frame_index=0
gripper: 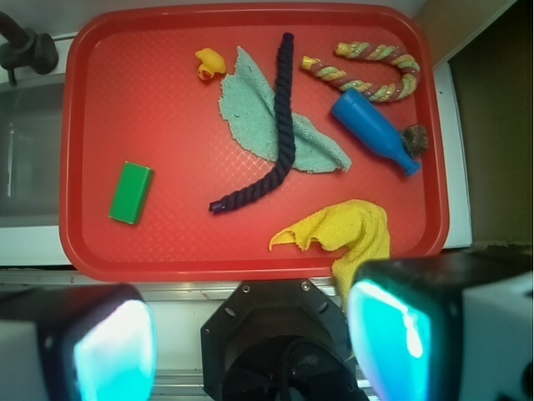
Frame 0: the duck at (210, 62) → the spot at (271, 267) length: 24.1 cm
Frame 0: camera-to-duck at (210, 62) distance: 31.2 cm
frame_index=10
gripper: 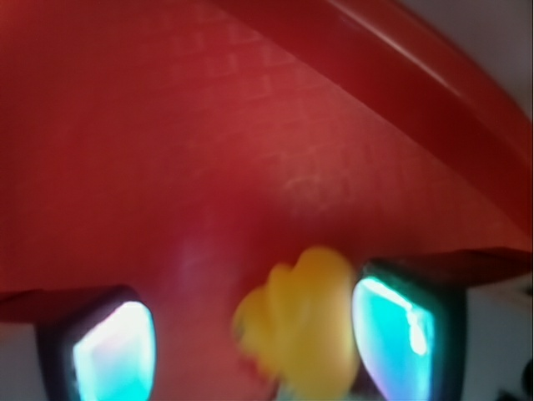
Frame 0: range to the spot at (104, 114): 32.2 cm
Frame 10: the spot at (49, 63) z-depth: 9.9 cm
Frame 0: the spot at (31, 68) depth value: 33.2 cm
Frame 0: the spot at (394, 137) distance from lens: 29.7 cm
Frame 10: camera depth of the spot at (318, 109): 10.1 cm
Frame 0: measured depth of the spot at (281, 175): 30.8 cm
